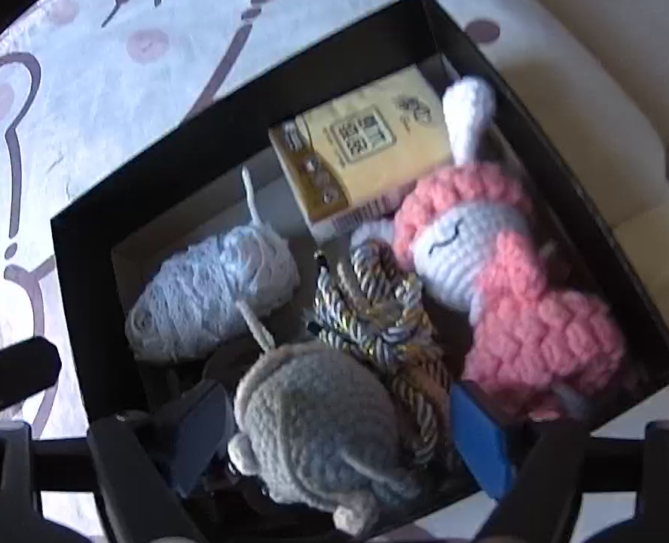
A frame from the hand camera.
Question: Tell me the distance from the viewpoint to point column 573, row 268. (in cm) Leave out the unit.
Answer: 17.5

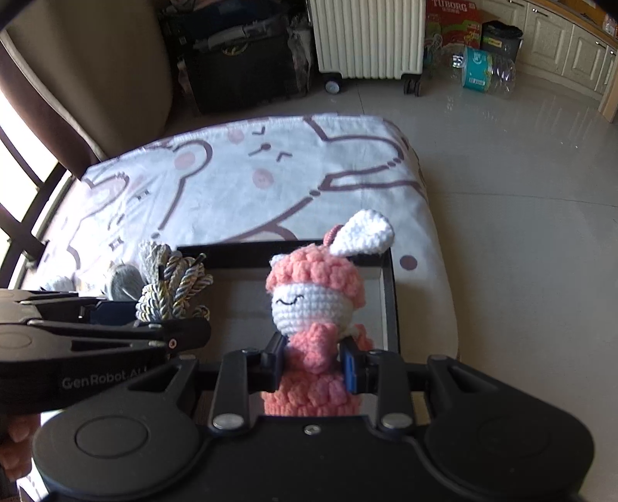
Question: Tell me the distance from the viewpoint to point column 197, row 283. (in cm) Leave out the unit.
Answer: 18.4

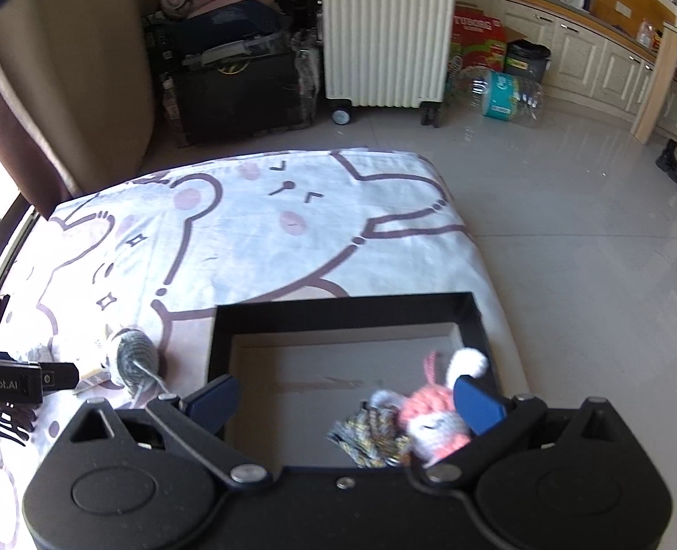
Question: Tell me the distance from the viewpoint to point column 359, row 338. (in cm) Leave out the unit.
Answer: 28.5

